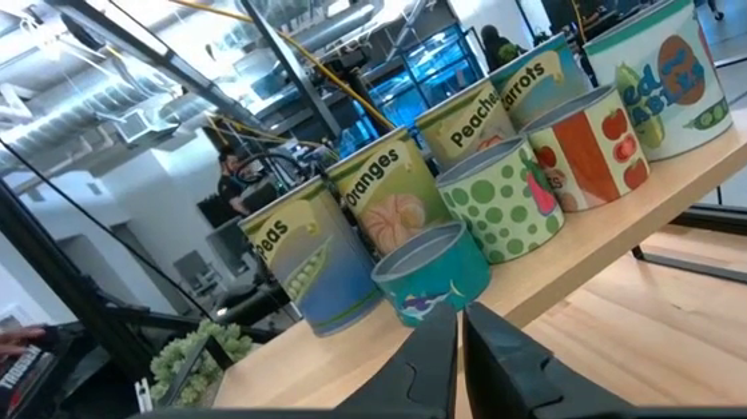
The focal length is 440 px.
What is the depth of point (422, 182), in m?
0.299
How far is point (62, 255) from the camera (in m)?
0.648
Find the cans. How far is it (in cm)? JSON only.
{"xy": [512, 194], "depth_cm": 23.8}
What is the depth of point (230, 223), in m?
4.285
